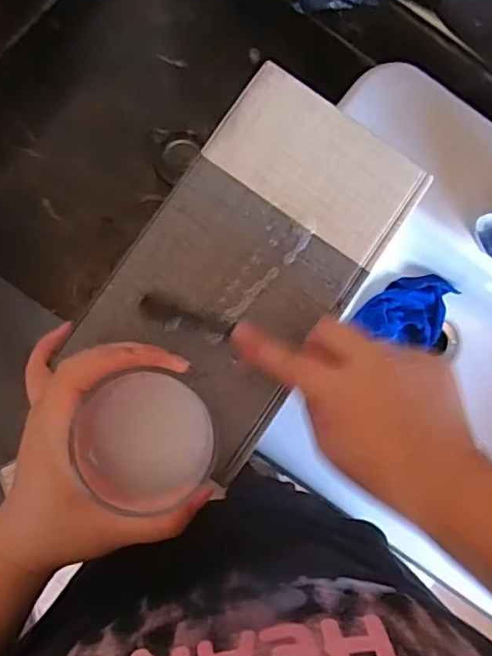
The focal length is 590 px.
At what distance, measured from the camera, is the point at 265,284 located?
0.384m

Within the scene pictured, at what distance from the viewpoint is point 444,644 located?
0.231 m

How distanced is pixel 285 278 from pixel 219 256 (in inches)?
1.79

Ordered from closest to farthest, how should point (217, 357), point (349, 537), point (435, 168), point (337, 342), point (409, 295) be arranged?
point (337, 342) → point (217, 357) → point (349, 537) → point (435, 168) → point (409, 295)

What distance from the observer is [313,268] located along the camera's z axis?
0.387m

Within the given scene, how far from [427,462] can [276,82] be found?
256 millimetres

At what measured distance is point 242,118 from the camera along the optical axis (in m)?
0.387

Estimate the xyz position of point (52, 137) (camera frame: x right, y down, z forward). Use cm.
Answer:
(-23.5, -23.3, 71.2)

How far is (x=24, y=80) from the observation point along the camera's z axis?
695mm

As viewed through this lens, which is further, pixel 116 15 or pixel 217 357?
pixel 116 15

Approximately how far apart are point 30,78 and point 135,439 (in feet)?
1.829

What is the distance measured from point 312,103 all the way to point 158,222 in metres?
0.130

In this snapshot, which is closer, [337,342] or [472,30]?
[337,342]

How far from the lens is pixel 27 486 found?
0.316m

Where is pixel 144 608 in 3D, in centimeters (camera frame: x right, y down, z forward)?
(-4.9, 13.6, 29.0)

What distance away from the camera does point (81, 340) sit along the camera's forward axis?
0.371 metres

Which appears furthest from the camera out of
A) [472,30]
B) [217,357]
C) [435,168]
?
[435,168]

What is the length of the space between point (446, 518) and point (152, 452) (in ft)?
0.522

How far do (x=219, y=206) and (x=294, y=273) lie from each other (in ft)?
0.215

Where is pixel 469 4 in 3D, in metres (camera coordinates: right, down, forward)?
(0.209, -0.303, 0.545)

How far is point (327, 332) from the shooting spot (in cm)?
34.4

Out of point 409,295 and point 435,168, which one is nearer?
point 435,168

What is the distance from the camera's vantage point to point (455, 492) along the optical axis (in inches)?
12.31
